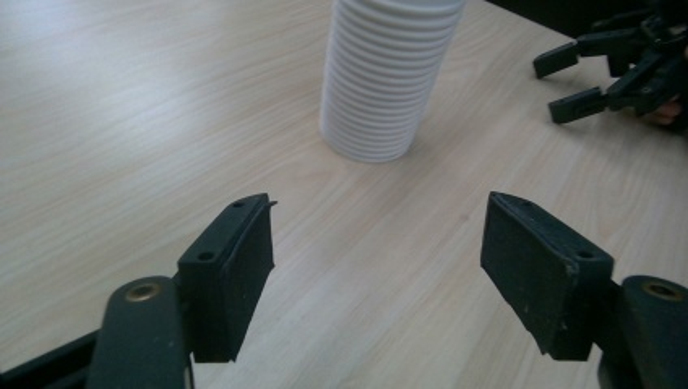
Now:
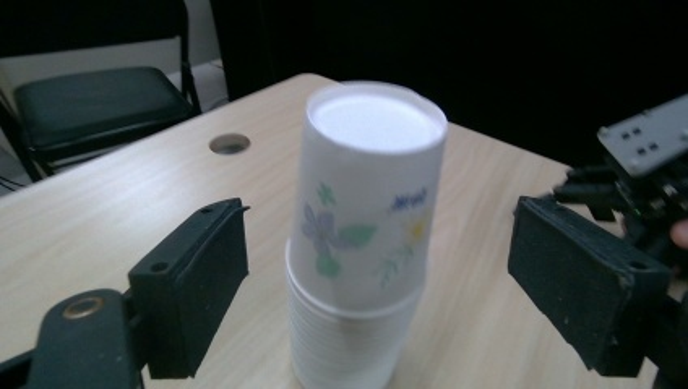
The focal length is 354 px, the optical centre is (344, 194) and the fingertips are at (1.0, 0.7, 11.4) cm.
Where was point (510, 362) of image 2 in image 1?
[512, 161]
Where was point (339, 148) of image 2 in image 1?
out of view
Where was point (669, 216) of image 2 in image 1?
[685, 40]
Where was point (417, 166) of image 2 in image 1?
out of view
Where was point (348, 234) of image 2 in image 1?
out of view
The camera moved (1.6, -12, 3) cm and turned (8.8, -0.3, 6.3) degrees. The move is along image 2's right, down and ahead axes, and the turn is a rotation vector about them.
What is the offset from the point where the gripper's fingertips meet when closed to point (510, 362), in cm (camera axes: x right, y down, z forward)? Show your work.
Same point in image 1: (512, 161)
Lens distortion: small
Without the rotation = (512, 161) rotated by (-8.8, 0.3, -6.3) degrees = (512, 197)
Shift in y = 197 - 362 = -165 px
Pixels from centre = 197 - 194 = 3 px
Depth = (focal length * move down - pixels from centre * move ahead) / shift = (354 * (-12) - 3 * 3) / (-165) = (-4248 - 9) / (-165) = -4257 / (-165) = 25.8 cm
Right of the camera ~ 12.2 cm
Down from the camera ~ 12.4 cm
Offset = (right, down, depth) - fingertips = (12.2, 12.4, 25.8) - (1.0, 0.7, 11.4) = (11.2, 11.7, 14.4) cm
Between the fingers? no
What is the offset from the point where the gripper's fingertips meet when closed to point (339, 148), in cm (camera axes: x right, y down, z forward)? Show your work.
Same point in image 1: out of view, so can't triangulate
Depth by eye ~ 11.7 cm
Right of the camera = (x - centre x) * depth / focal length = (339 - 344) * 11.7 / 354 = -0.2 cm
Down from the camera = (y - centre y) * depth / focal length = (148 - 194) * 11.7 / 354 = -1.5 cm
Offset = (right, down, depth) - fingertips = (-0.2, -1.5, 11.7) - (1.0, 0.7, 11.4) = (-1.2, -2.2, 0.3) cm
Between the fingers? no
